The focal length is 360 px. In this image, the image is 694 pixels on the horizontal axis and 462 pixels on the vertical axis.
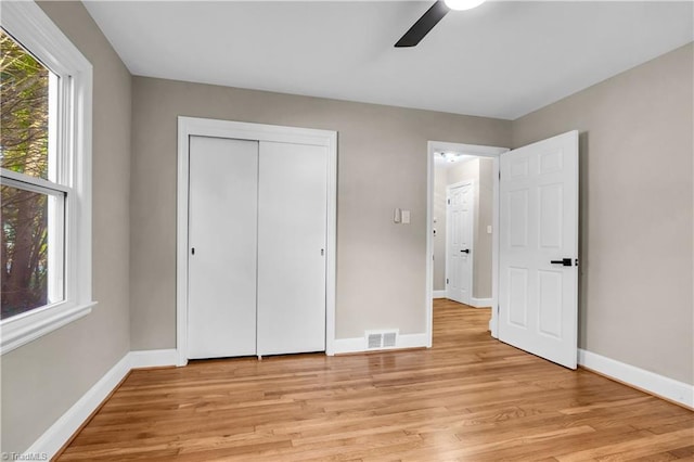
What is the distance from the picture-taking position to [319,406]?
7.77 ft

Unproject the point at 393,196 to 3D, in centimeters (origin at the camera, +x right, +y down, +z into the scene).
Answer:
(46, -34, 357)

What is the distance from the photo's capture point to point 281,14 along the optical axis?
2139 millimetres

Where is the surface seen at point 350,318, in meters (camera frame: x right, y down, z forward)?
(0.04, 0.84, 3.45)

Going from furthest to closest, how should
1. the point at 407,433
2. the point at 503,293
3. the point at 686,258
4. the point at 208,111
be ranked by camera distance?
the point at 503,293 → the point at 208,111 → the point at 686,258 → the point at 407,433

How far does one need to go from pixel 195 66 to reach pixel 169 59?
0.19 metres

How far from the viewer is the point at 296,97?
131 inches

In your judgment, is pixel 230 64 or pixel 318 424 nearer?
pixel 318 424

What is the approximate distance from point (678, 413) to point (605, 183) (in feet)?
5.63

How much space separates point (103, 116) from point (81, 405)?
5.84ft

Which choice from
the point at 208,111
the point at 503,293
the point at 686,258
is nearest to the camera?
the point at 686,258

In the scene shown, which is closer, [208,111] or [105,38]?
[105,38]

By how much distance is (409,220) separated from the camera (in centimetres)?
361

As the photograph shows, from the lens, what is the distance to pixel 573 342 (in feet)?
10.1

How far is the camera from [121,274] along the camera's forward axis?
2.74 metres

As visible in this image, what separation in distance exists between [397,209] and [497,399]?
1.84 m

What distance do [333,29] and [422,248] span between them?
218cm

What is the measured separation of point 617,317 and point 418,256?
1.70 metres

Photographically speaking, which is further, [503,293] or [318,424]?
[503,293]

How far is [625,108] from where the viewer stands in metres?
2.84

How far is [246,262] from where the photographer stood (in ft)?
10.5

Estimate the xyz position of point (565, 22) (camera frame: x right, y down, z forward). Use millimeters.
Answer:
(1345, -1285, 2197)

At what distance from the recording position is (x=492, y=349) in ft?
11.9
